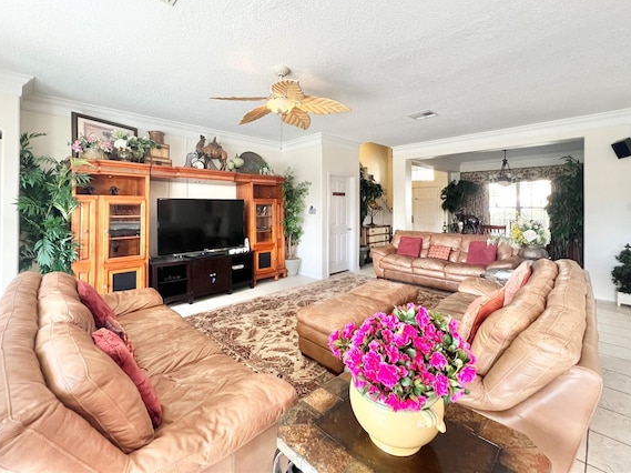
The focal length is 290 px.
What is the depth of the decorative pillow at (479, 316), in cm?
162.6
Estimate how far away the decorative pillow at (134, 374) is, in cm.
118.7
